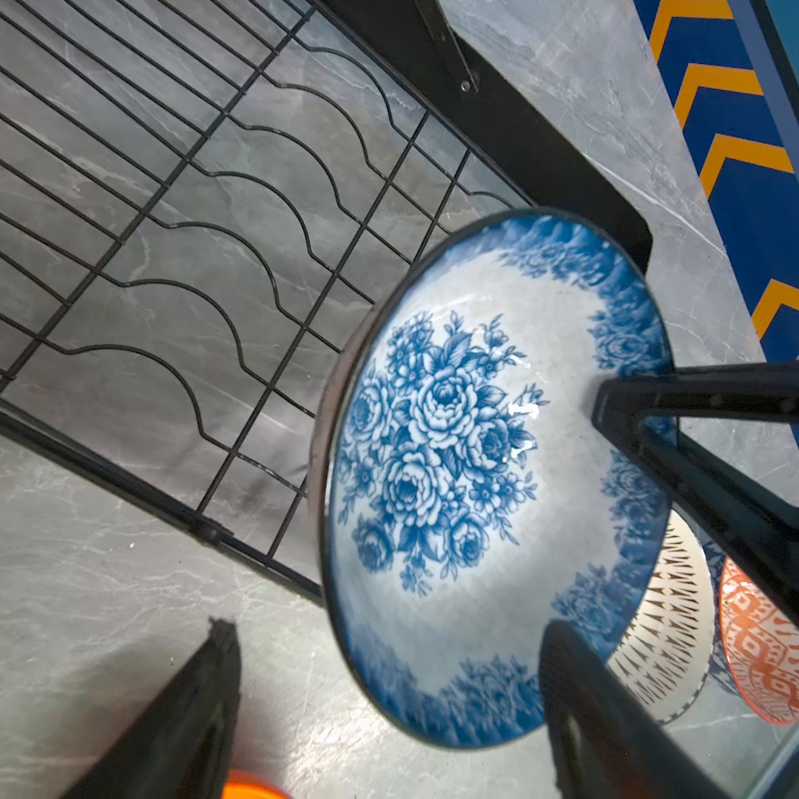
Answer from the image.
the white-blue floral bowl at <492, 525> left-right relation to gripper:
right
pre-approach gripper alignment for the dish rack at <106, 206> (cm; count right and down as positive):
[-13.9, -6.5]
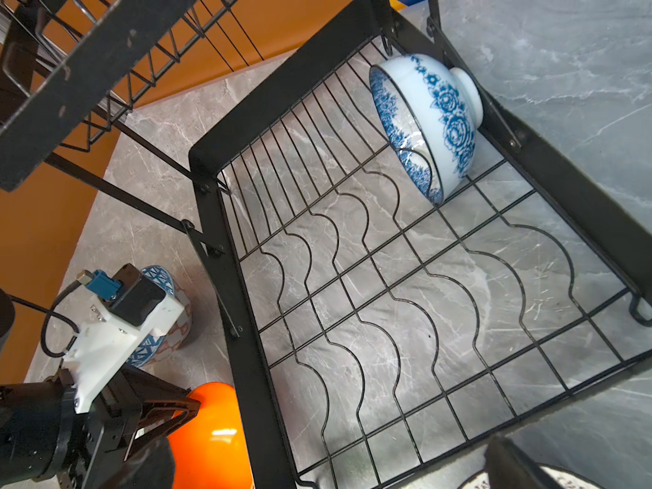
the white-blue floral bowl at <428, 104> left-right relation to gripper:
right
